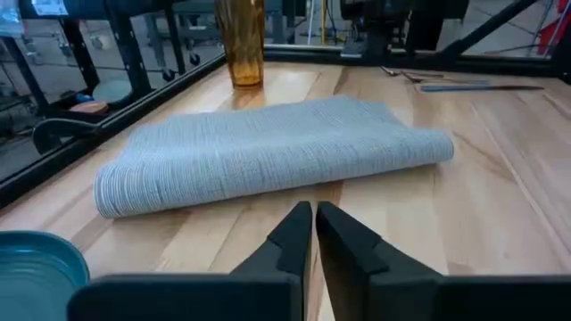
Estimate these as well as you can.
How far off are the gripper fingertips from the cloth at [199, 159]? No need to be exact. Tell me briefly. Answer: 20 centimetres, roughly.
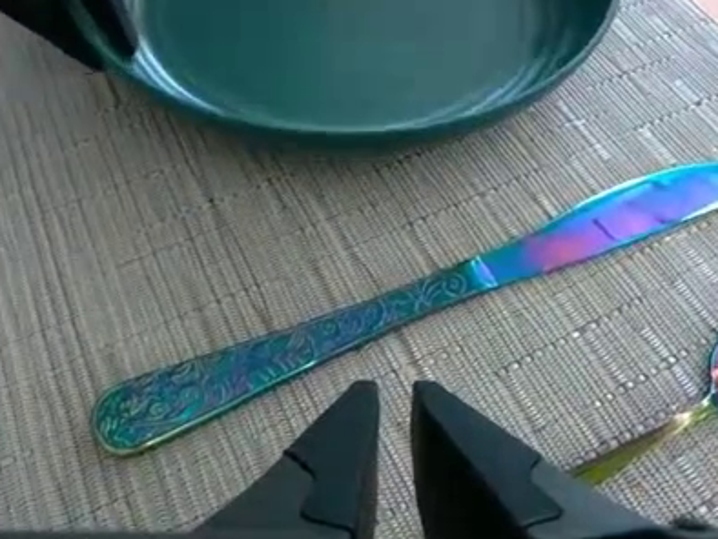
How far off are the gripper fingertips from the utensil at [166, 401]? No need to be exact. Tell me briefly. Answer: 8 centimetres, roughly.
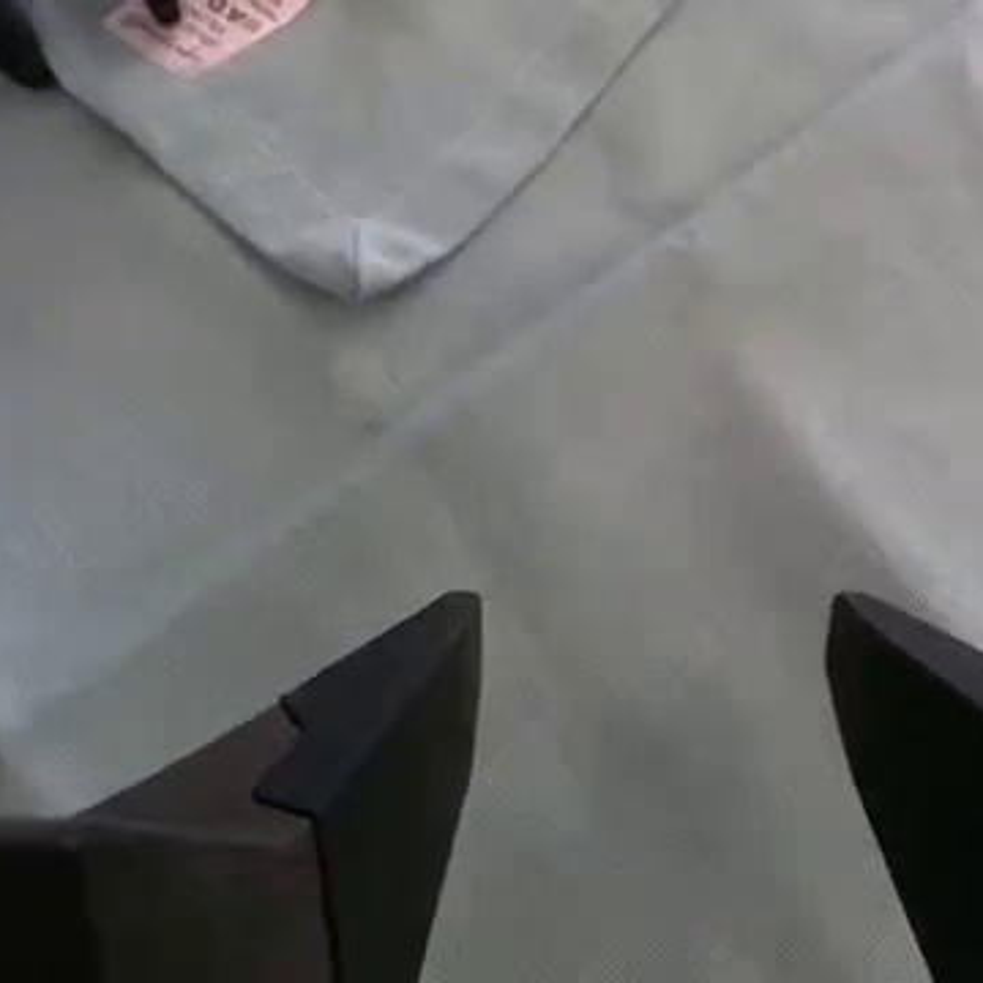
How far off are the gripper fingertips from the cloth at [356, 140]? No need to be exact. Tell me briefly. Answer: 11 centimetres, roughly.
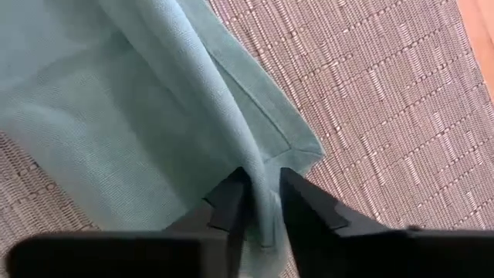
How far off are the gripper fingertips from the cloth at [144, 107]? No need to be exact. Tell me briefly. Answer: 6 centimetres, roughly.
